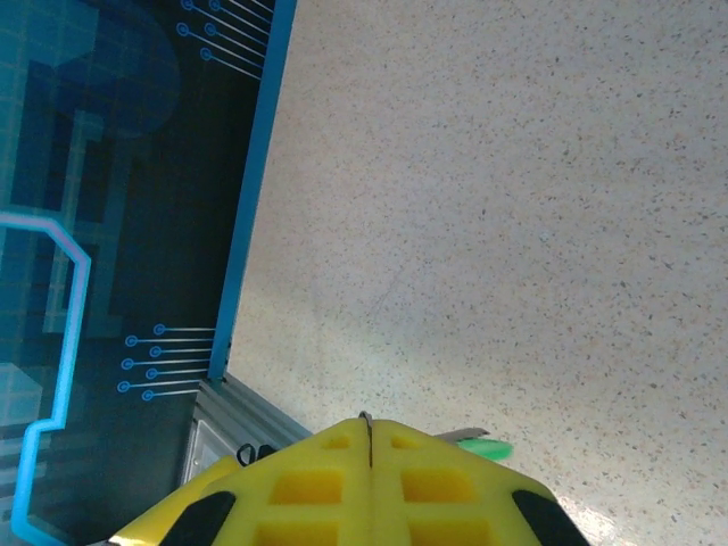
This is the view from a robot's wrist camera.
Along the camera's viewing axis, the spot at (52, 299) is 59.3 cm out.
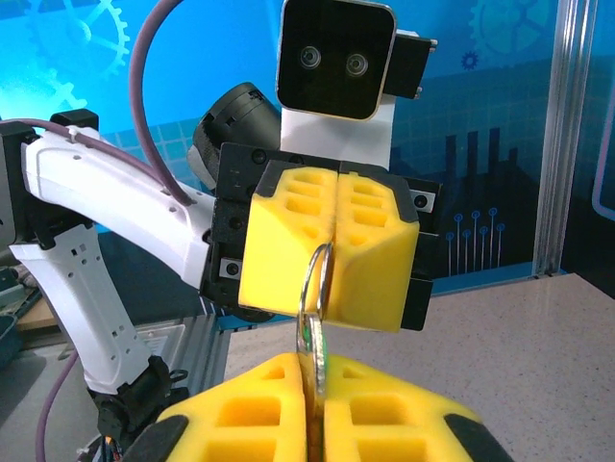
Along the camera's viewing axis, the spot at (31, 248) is 35.3 cm out.
